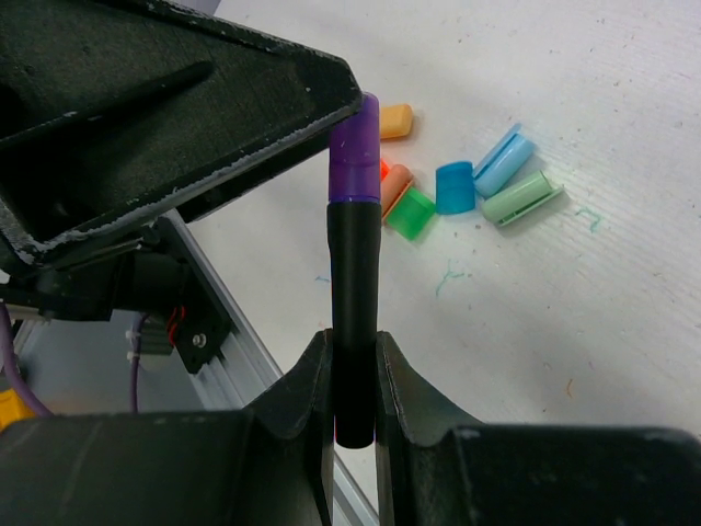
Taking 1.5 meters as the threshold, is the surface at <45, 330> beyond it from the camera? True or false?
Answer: False
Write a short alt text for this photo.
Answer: Robot gripper holding a marker above scattered caps
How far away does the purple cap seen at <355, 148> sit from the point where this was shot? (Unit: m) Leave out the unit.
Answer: 0.122
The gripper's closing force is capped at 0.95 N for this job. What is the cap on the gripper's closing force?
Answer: The closing force is capped at 0.95 N.
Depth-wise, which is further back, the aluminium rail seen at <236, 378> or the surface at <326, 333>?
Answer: aluminium rail seen at <236, 378>
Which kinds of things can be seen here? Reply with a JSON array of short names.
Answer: ["gripper", "marker", "pen caps", "white tabletop", "metal rail", "purple cable"]
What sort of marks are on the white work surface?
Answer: It has small coloured scribbles, including some green ones, along with scattered specks.
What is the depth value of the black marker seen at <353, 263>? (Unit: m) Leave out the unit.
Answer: 0.122
